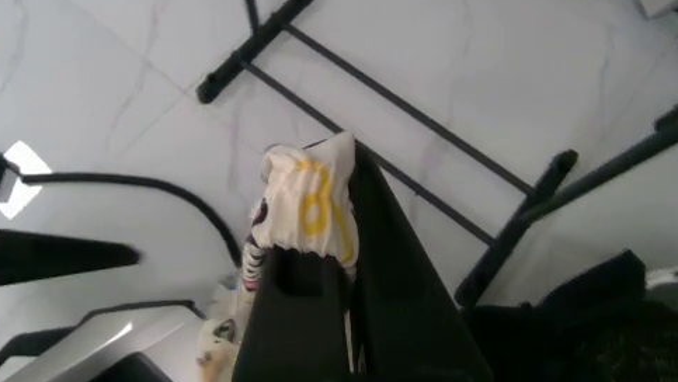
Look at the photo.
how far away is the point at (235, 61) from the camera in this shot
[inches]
40.8 in.
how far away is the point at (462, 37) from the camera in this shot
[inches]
44.2 in.
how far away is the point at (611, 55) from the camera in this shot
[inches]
44.1 in.
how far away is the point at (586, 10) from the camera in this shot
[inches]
45.5 in.
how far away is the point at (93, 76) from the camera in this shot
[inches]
41.3 in.
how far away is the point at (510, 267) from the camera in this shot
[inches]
38.0 in.
